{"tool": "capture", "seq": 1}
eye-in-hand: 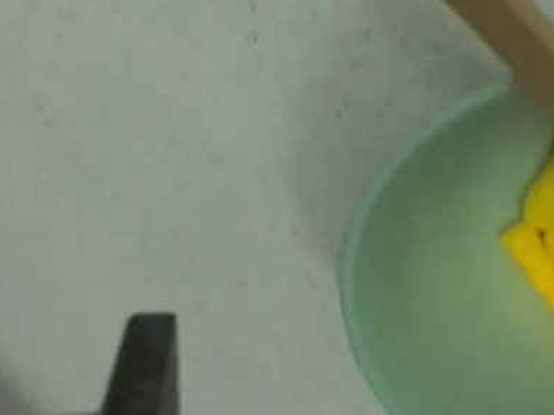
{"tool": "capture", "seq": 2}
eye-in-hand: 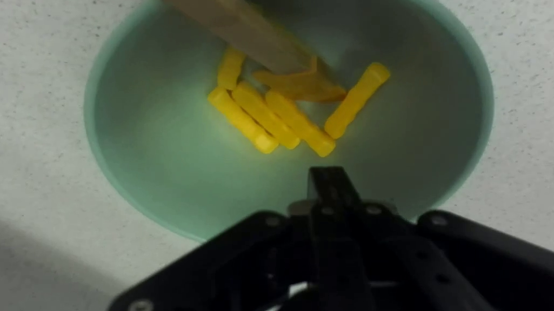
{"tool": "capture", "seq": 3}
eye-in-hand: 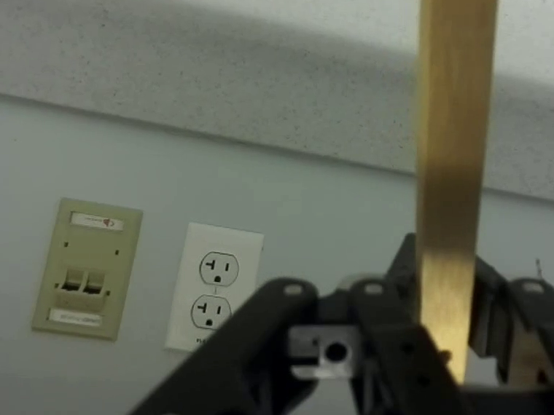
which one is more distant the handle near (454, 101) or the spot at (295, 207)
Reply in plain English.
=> The spot at (295, 207) is further.
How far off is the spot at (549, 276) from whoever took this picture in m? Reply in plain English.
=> The depth is 0.52 m.
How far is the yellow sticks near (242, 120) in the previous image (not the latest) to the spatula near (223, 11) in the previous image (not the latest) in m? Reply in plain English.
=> Just about 0.12 m.
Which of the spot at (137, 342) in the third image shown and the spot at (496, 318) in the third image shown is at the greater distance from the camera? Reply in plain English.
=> The spot at (137, 342) in the third image shown sits farther back.
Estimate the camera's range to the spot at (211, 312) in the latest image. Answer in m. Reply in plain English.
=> Approximately 0.48 m.
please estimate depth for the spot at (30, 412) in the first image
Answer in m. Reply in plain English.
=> 0.53 m, roughly.
